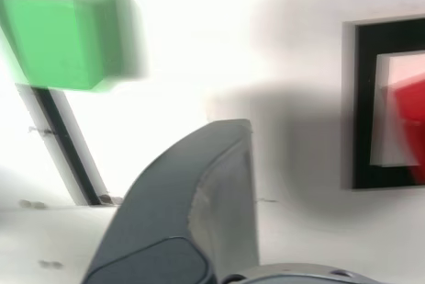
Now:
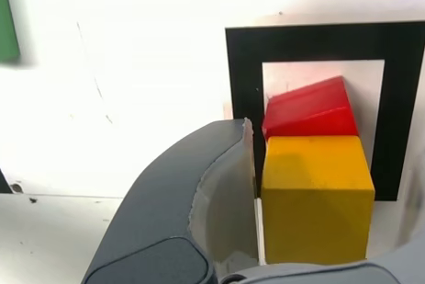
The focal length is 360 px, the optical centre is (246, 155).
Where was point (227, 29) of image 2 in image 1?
[356, 26]
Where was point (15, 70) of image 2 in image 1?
[128, 83]
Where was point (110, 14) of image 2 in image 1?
[233, 19]
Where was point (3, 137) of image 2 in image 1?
[108, 151]
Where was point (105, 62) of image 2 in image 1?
[222, 67]
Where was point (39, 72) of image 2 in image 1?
[153, 83]
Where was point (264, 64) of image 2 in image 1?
[387, 57]
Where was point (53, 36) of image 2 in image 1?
[171, 46]
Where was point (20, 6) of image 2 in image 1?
[139, 19]
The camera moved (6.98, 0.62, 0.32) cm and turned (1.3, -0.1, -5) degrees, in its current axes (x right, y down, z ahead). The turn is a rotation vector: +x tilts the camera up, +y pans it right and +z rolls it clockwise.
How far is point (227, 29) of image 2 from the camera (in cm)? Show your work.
In image 1: (356, 26)
Lens distortion: small
With the camera's turn undone = (356, 26) rotated by (-1.3, 0.1, 5) degrees = (366, 45)
Shift in x = 366 - 227 = 139 px
Pixels from centre = 366 - 246 = 120 px
Depth = (focal length * move right - pixels from centre * move ahead) / shift = (360 * 6.98 - 120 * 0.32) / 139 = (2512.8 - 38.4) / 139 = 2474.4 / 139 = 17.8 cm
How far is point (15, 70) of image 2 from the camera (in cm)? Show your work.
In image 1: (128, 83)
Lens distortion: small
With the camera's turn undone = (128, 83) rotated by (-1.3, 0.1, 5) degrees = (136, 82)
Shift in x = 136 - 15 = 121 px
Pixels from centre = 136 - 246 = -110 px
Depth = (focal length * move right - pixels from centre * move ahead) / shift = (360 * 6.98 - (-110) * 0.32) / 121 = (2512.8 - (-35.2)) / 121 = 2548 / 121 = 21.1 cm
